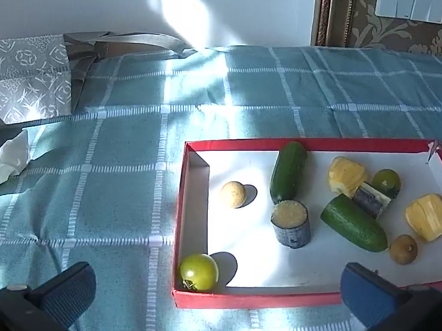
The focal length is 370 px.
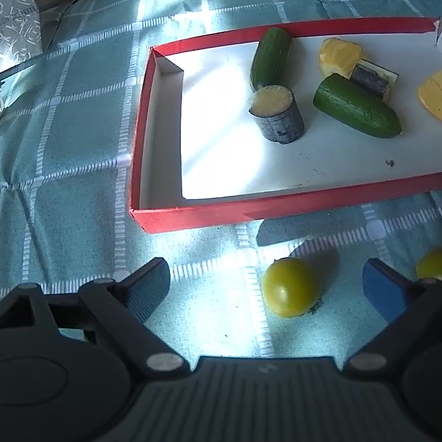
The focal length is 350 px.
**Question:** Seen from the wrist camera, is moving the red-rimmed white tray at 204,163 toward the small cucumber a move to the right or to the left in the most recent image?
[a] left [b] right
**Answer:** [b] right

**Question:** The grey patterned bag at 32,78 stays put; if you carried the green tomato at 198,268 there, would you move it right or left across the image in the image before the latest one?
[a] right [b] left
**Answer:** [b] left

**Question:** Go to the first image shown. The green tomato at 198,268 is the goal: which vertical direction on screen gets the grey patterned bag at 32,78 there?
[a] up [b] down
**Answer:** [b] down

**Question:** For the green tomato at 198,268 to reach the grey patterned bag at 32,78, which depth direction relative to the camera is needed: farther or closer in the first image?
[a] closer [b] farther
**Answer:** [b] farther

